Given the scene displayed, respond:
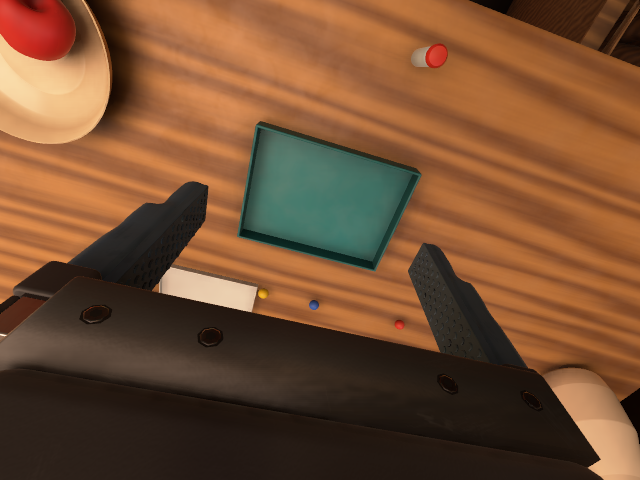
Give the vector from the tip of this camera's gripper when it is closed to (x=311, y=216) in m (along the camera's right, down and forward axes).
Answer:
(-0.012, -0.034, 0.330)

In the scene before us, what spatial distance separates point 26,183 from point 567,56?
795mm

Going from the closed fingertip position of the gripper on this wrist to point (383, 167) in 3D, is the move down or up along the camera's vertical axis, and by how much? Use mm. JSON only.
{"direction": "up", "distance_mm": 104}

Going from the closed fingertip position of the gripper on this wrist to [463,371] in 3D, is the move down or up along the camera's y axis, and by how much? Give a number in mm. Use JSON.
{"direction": "down", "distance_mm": 35}

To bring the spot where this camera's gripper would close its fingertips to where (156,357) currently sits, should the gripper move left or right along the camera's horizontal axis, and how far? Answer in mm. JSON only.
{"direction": "left", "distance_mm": 26}

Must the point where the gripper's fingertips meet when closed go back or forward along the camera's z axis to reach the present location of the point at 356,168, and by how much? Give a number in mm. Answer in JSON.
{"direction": "forward", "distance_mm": 288}

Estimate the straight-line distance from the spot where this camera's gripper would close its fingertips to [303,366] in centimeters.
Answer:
10.0

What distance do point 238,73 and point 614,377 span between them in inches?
39.44

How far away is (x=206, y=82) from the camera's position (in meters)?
0.391

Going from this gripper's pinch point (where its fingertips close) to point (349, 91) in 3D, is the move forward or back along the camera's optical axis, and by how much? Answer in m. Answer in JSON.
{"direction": "forward", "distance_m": 0.241}

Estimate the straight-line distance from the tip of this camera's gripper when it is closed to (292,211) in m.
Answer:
0.332

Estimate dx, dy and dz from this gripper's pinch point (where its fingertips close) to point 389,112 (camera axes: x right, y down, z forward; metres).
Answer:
(0.098, -0.171, 0.253)

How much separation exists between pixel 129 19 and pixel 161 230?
16.10 inches

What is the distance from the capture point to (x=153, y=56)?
377 millimetres

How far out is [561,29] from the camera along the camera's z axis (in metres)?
0.635

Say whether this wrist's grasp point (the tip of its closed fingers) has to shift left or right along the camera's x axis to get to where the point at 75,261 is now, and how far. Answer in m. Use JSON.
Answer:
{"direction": "left", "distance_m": 0.063}

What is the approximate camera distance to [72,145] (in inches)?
17.18

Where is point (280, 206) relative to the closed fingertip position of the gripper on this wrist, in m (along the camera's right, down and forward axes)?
(-0.062, -0.050, 0.322)

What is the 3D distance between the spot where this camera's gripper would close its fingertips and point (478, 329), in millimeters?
84

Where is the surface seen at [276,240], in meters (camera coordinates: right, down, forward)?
(-0.073, 0.001, 0.495)
